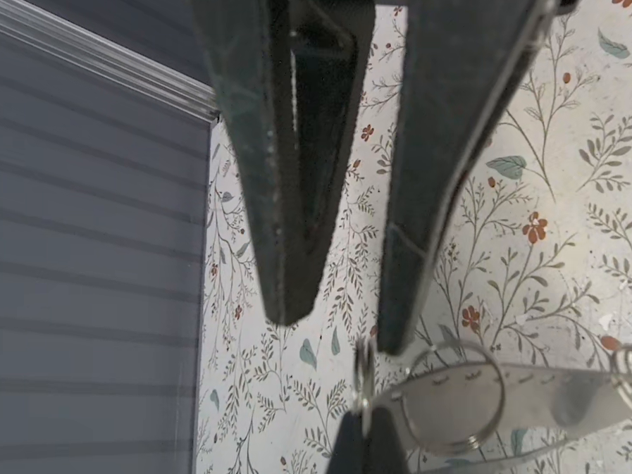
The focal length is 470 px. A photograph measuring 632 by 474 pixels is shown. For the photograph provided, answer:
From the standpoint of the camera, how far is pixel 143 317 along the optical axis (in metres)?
0.650

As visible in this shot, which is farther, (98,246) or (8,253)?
(98,246)

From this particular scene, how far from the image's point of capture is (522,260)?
0.316 m

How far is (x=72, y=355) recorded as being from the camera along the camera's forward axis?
58.5 centimetres

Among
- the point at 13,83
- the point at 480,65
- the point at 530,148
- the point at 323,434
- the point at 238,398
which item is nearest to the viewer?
the point at 480,65

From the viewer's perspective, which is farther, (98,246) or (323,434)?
(98,246)

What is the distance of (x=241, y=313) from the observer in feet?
1.910

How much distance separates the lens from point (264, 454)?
1.623ft

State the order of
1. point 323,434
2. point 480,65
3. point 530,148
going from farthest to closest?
point 323,434 > point 530,148 > point 480,65

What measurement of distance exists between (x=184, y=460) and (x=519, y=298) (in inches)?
18.60

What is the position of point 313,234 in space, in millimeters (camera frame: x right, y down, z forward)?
(0, -1, 108)

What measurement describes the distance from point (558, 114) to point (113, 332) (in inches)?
21.48

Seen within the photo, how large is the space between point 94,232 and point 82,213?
0.091 feet

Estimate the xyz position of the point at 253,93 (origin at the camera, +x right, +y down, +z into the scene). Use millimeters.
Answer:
(-10, -23, 79)

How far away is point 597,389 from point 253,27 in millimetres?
273

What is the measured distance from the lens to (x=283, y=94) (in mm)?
83

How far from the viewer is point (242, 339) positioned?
566 millimetres

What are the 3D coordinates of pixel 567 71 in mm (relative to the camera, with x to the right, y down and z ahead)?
(180, -111, 311)

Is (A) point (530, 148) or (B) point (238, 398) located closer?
(A) point (530, 148)

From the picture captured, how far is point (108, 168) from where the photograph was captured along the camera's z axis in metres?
0.685

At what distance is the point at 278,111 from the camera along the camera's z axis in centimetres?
8.2

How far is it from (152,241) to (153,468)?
25.9cm

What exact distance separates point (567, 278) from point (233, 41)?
0.919 ft
